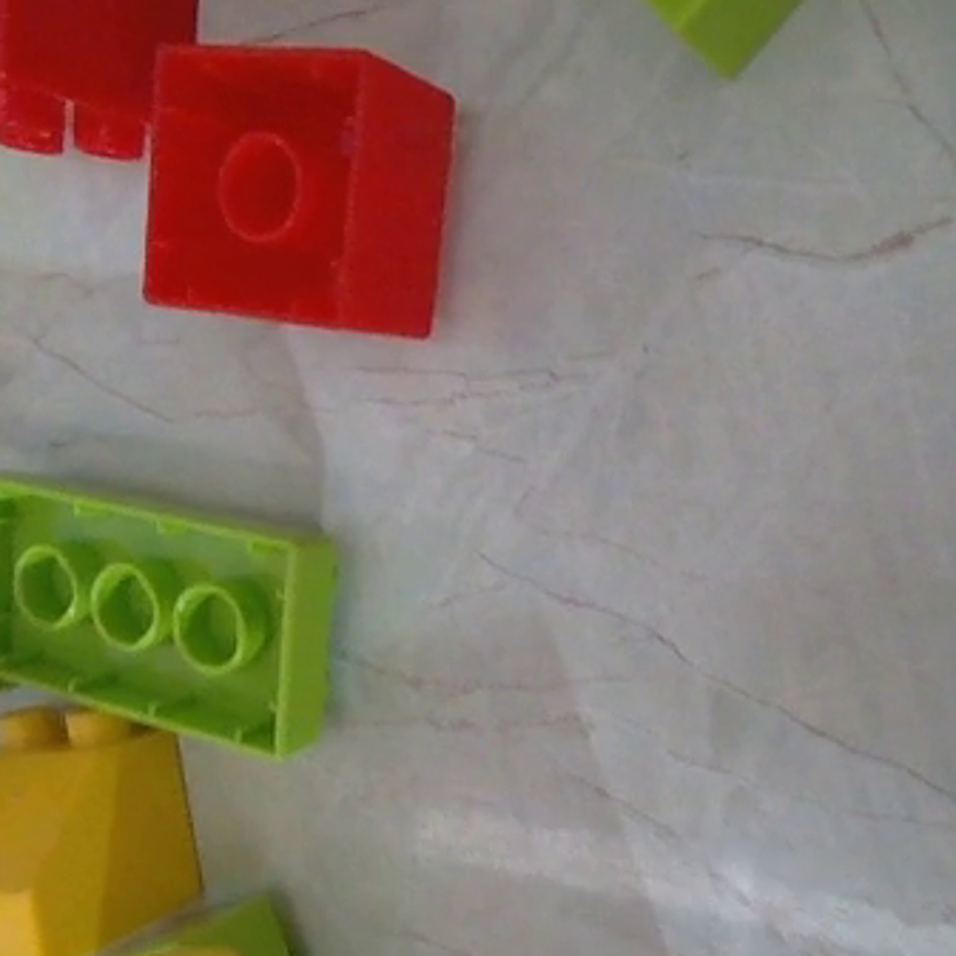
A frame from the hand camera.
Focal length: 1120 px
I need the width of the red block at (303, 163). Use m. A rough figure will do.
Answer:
0.04 meters
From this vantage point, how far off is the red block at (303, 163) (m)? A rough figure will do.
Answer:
0.13 meters
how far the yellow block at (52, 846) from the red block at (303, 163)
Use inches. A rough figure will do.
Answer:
4 inches
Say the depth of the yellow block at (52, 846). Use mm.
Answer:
158 millimeters
